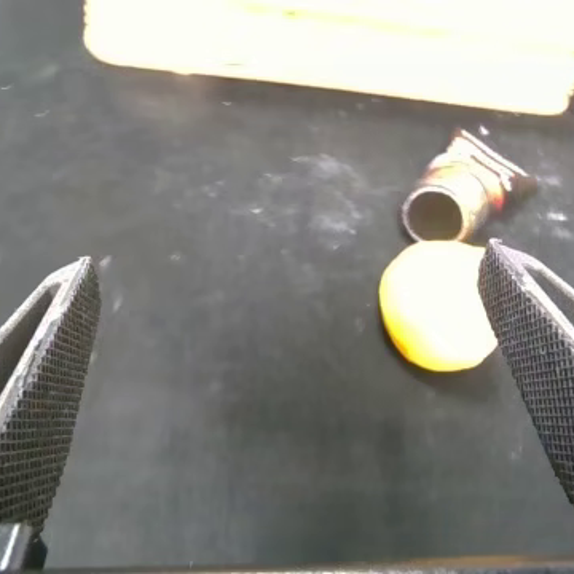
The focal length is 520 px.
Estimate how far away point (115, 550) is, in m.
0.23
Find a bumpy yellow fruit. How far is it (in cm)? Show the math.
Position in the image: (432, 305)
Endpoints: (427, 241), (443, 370)
Apparent size = √((443 - 427)² + (370 - 241)²) = 130 px
True size ≈ 7.2 cm
Distance from the camera = focal length · true size / apparent size = 520 · 7.2 / 130 = 28.8 cm
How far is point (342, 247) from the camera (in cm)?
33.5
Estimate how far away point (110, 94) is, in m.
0.38
